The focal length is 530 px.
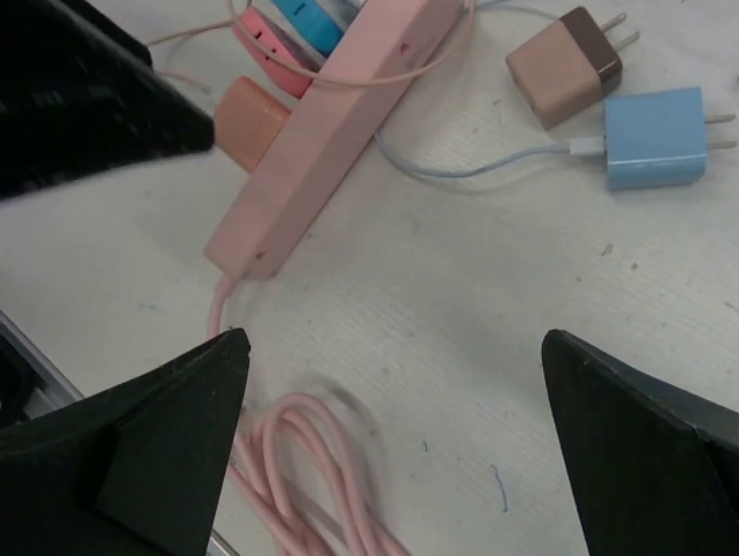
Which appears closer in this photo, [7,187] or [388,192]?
[7,187]

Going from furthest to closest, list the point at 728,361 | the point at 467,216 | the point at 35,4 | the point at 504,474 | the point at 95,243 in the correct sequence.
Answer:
the point at 95,243
the point at 467,216
the point at 504,474
the point at 728,361
the point at 35,4

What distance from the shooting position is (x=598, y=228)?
0.262 metres

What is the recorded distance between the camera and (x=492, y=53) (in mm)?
292

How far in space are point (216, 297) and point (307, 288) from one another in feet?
0.185

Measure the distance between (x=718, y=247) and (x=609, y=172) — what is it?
0.064 metres

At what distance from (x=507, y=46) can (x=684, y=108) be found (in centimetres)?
10.4

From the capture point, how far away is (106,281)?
386mm

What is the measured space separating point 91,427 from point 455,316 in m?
0.222

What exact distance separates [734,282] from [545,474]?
0.130m

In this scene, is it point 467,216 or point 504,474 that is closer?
point 504,474

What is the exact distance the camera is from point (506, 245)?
27.9 cm

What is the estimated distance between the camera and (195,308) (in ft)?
1.161

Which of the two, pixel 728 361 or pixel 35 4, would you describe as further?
pixel 728 361

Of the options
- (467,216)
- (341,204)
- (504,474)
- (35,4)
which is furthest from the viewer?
(341,204)

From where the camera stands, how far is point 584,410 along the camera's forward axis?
114 mm

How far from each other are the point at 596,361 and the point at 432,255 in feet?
0.606

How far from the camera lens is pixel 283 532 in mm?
289

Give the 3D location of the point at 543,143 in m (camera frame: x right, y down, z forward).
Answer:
(0.093, -0.072, 0.277)

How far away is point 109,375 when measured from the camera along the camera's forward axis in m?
0.377

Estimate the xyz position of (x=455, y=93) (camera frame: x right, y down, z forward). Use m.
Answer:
(0.049, -0.105, 0.298)

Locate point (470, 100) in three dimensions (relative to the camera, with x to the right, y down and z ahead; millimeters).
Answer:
(57, -100, 295)

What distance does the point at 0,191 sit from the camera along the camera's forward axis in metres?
0.147
